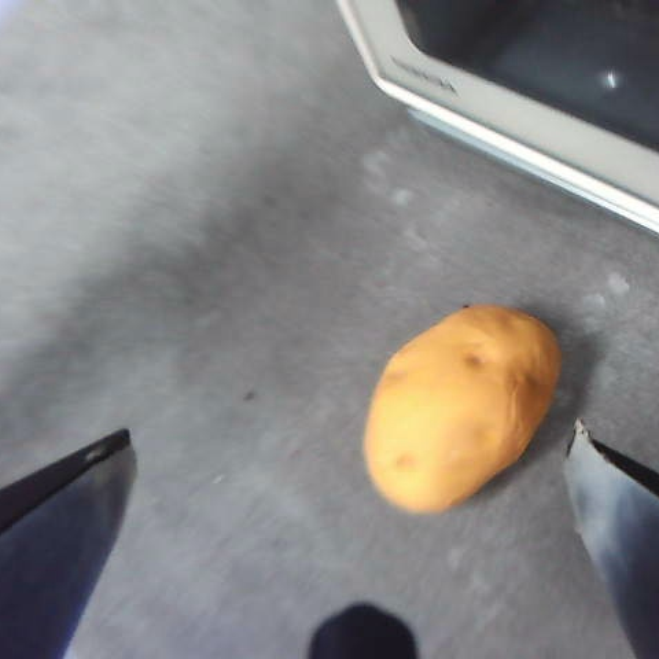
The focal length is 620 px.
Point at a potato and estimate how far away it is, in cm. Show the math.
Pixel: (461, 398)
Endpoints: (369, 474), (550, 331)
Span in pixels = sqrt((550 - 369)**2 + (474 - 331)**2) = 231 px
Real span ~ 9.4 cm
Distance from the camera = focal length * real span / span in pixels = 620 * 9.4 / 231 = 25.2 cm
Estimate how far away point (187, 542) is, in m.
0.311
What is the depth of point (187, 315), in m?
0.369
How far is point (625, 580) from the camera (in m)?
0.110
